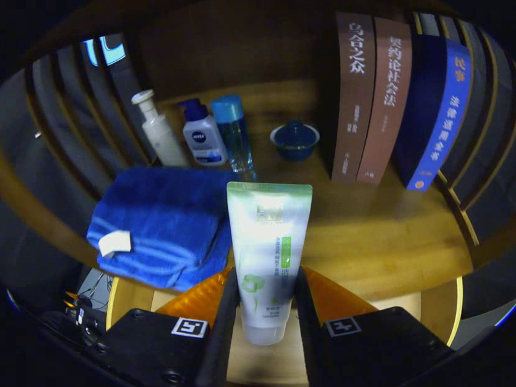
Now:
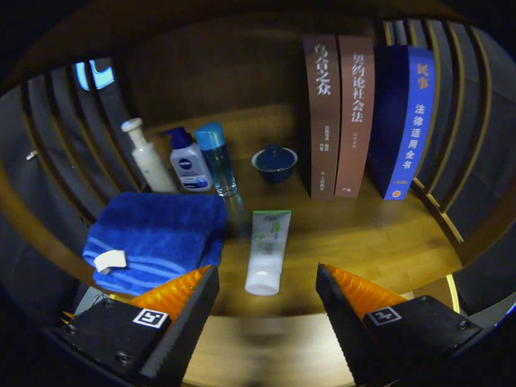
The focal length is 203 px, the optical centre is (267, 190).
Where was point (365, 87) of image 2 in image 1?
[401, 71]
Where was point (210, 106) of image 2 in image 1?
[228, 78]
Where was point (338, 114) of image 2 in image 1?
[370, 94]
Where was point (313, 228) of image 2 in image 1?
[332, 213]
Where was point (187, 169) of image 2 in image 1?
[200, 142]
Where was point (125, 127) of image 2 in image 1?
[135, 99]
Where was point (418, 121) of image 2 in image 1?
[452, 112]
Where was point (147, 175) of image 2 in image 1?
[157, 148]
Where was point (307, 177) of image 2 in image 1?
[329, 158]
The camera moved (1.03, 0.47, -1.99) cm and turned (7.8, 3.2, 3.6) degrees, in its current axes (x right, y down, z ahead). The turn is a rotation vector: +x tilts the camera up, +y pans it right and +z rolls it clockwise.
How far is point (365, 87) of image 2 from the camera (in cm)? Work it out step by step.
Match in image 1: (401, 71)
Lens distortion: too large to triangulate
Depth ≈ 17.5 cm
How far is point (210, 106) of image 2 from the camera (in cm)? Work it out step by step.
Match in image 1: (228, 78)
Lens distortion: too large to triangulate
Depth ≈ 35.8 cm
